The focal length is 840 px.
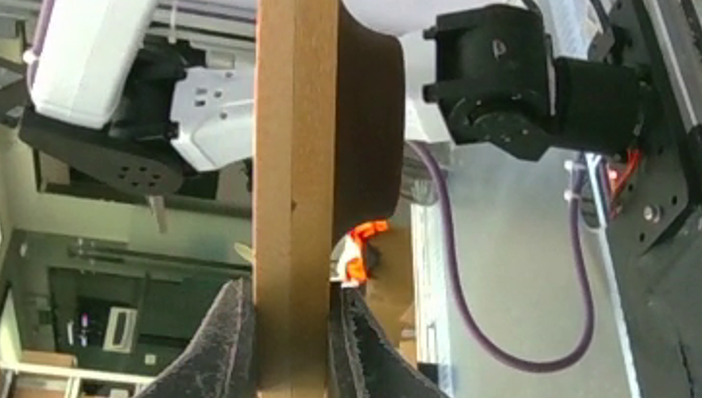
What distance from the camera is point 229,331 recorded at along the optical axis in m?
0.116

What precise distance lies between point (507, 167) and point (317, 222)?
739mm

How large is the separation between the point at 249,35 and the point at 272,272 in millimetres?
807

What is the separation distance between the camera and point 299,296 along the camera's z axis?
12.6 centimetres

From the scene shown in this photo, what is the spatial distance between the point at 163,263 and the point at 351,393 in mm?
4920

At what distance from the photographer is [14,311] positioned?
4605 mm

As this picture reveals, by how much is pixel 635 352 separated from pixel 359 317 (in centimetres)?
47.1

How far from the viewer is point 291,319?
0.127 m

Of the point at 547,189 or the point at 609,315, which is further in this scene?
the point at 547,189

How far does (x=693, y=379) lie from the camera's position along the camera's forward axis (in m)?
0.487

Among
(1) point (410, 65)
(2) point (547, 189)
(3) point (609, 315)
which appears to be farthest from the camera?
(2) point (547, 189)

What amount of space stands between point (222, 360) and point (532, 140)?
46.9cm

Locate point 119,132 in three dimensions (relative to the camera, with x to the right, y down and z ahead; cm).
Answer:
(-16.3, -4.6, 57.8)

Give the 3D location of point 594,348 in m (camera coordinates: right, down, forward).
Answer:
(0.174, 0.107, 0.609)

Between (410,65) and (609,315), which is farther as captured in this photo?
(609,315)

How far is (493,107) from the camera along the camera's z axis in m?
0.529

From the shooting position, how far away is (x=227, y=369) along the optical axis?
0.101 meters

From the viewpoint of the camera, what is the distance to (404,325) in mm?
3151

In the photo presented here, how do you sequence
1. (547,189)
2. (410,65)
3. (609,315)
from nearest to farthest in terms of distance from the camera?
(410,65) < (609,315) < (547,189)

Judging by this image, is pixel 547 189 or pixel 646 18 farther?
pixel 547 189

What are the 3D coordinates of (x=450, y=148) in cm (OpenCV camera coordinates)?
(12.2, -6.2, 104.4)

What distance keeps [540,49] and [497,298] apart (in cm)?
33.1

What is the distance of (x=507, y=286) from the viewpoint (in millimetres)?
798
